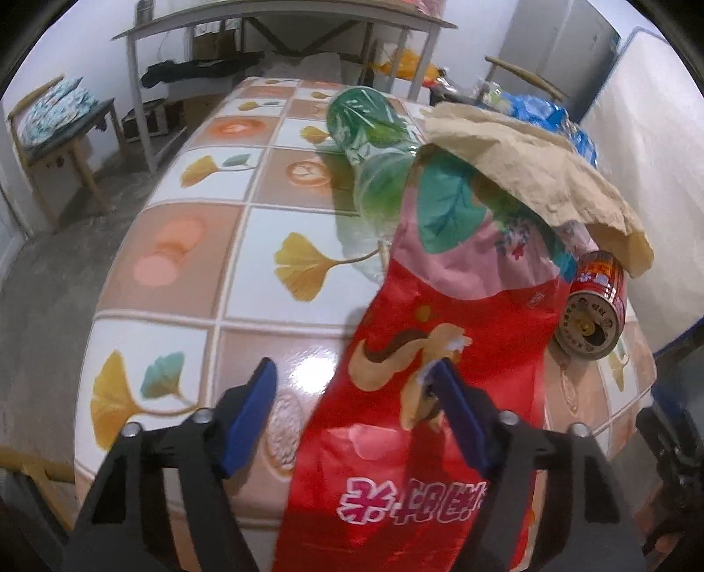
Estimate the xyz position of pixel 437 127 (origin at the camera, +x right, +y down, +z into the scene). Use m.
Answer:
(0.073, -0.144, 0.191)

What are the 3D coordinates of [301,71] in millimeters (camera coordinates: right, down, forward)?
(-233, -1026, 906)

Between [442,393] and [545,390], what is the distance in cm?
11.1

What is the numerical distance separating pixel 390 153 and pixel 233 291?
0.404 feet

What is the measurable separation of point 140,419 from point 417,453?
132 mm

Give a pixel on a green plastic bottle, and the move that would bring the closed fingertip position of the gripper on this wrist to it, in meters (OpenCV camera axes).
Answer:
(374, 145), offset (0.015, -0.135, 0.030)

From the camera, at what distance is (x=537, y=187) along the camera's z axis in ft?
0.488

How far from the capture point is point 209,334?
0.121 m

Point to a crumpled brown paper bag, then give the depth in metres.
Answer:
(528,163), 0.152 metres

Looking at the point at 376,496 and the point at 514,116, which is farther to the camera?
the point at 514,116

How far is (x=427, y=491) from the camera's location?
9.7 cm

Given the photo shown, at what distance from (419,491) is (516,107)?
32.9 cm

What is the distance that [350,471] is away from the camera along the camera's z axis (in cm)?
9.9

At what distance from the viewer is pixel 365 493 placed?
9.4 cm

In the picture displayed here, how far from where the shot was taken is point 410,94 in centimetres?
72.7

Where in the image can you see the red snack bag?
(440, 352)

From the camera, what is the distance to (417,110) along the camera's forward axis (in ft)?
1.311

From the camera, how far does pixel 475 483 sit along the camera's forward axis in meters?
0.099

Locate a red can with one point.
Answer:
[594, 303]

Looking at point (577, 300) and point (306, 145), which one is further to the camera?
point (306, 145)

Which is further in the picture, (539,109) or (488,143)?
(539,109)
